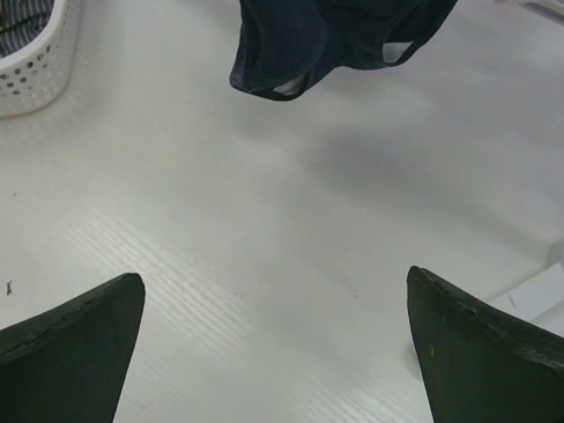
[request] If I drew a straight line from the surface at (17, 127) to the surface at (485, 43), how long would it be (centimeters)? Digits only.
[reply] 53
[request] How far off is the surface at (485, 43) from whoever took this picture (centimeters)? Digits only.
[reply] 54
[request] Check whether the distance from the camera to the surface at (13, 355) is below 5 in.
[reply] yes
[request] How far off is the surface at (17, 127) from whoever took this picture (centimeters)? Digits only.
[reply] 46
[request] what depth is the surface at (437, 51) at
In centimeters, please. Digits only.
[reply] 53
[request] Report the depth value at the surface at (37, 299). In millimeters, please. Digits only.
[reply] 379
